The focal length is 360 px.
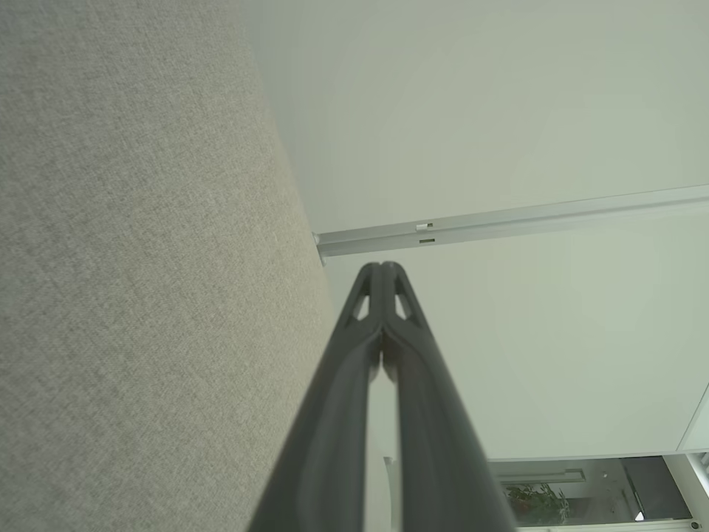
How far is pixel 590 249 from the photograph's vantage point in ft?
2.347

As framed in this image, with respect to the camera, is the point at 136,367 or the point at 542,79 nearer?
the point at 136,367

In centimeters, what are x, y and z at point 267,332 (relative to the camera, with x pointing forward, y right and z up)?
(28.0, -6.5, -5.1)

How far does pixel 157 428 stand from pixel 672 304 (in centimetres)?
99.4

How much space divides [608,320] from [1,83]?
101.1 cm

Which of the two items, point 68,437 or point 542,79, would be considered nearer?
point 68,437

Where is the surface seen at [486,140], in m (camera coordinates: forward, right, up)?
(0.612, 0.229, 0.217)

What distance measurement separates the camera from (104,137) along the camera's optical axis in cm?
16.0

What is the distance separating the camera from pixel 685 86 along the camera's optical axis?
51.2 cm

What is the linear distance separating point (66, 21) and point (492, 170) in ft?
2.044

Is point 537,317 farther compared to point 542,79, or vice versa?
point 537,317

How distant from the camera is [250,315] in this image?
26.0 cm

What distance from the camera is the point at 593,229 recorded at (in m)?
0.690

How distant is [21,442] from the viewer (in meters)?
0.119

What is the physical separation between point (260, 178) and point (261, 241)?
0.055m

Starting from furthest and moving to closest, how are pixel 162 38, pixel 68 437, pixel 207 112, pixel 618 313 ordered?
1. pixel 618 313
2. pixel 207 112
3. pixel 162 38
4. pixel 68 437

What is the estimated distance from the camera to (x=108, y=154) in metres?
0.161

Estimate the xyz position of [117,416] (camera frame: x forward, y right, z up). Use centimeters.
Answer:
(15.4, -9.9, -6.3)

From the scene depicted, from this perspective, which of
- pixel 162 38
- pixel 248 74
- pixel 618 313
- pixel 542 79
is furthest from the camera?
pixel 618 313

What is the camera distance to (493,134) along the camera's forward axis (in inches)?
23.72

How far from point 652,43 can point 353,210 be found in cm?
55.6

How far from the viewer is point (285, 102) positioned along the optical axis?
63.9cm

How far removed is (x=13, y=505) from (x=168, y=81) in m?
0.203
